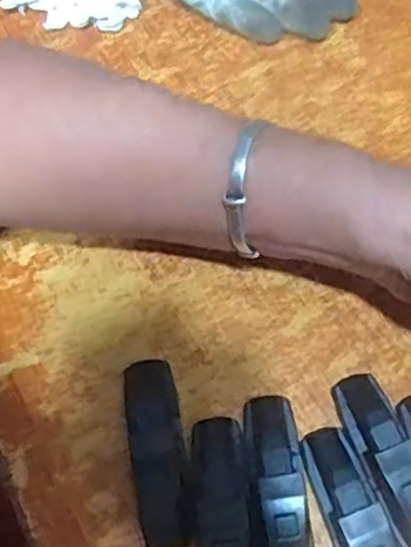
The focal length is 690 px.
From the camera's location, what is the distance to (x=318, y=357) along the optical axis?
30.8cm

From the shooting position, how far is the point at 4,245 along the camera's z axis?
0.335m

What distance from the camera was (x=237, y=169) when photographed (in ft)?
0.821

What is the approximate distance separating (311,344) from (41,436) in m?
0.122

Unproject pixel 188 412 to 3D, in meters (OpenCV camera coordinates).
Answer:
(-0.007, 0.059, 0.301)

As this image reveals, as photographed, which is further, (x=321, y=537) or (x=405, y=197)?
(x=321, y=537)

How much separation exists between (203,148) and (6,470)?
0.511 ft

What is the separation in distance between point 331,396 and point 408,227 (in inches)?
3.81

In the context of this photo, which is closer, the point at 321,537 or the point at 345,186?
the point at 345,186

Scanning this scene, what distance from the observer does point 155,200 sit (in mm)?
264

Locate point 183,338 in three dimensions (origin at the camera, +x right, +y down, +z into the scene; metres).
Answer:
(-0.009, 0.029, 0.313)

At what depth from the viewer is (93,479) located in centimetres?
29.3

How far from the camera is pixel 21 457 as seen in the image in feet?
0.977

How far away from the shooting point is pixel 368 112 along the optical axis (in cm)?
35.8

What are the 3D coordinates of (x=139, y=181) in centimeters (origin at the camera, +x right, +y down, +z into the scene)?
(-2.5, -3.5, 26.3)

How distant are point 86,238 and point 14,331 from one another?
54 millimetres

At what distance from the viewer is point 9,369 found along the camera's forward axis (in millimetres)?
313

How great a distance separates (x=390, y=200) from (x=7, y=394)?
0.598 feet

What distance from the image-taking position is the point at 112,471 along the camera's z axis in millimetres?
292

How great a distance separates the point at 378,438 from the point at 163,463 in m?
0.086
